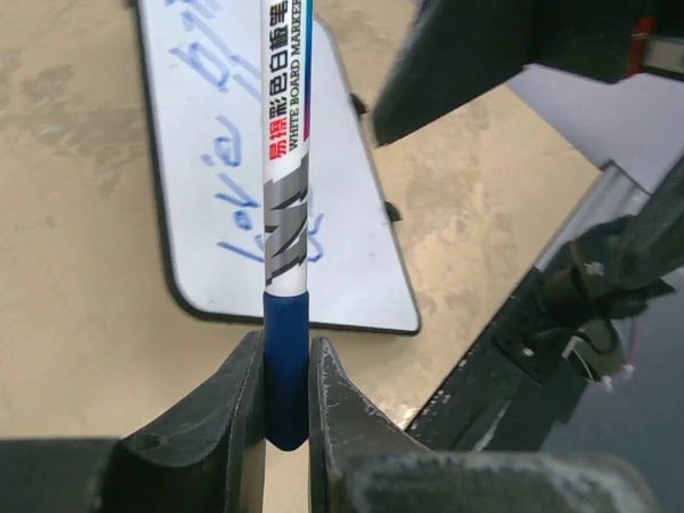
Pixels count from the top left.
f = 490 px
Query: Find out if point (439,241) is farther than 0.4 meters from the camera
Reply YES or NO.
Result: YES
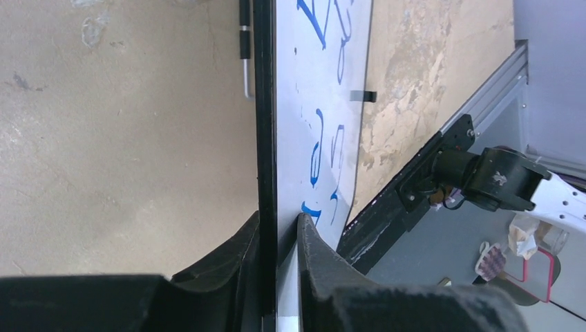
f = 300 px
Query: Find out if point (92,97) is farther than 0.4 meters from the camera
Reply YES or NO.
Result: NO
